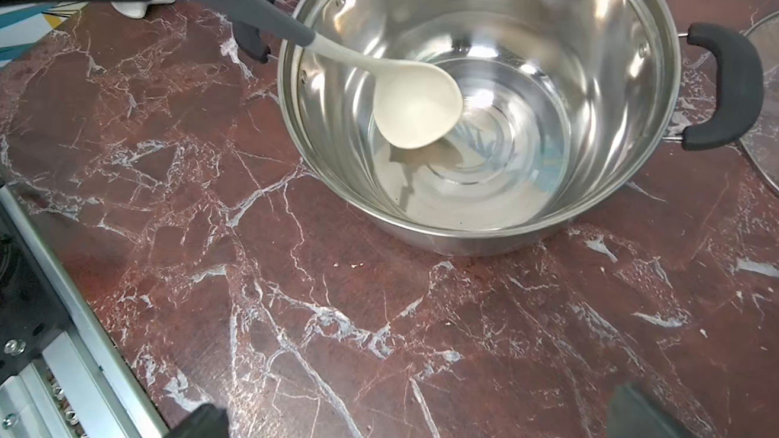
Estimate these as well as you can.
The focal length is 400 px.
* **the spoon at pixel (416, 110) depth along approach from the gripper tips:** 25.2cm
